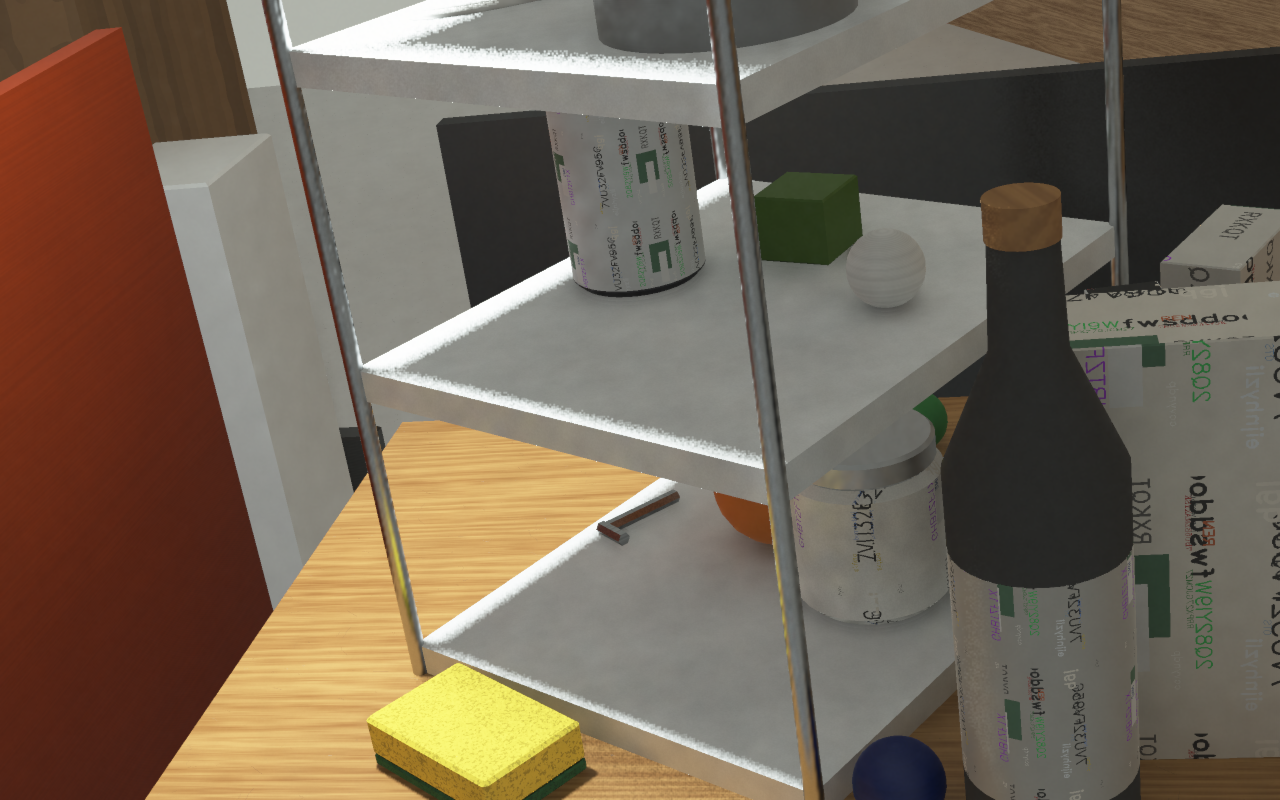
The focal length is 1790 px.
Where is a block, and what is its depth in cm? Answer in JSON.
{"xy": [808, 217], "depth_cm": 96.0}
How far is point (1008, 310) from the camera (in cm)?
68.9
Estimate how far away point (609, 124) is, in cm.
92.2
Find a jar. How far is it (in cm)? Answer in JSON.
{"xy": [875, 529], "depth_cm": 91.8}
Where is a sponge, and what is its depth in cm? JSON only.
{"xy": [476, 740], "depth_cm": 88.3}
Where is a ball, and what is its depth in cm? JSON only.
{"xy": [885, 268], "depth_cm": 87.8}
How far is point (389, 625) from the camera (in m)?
1.052
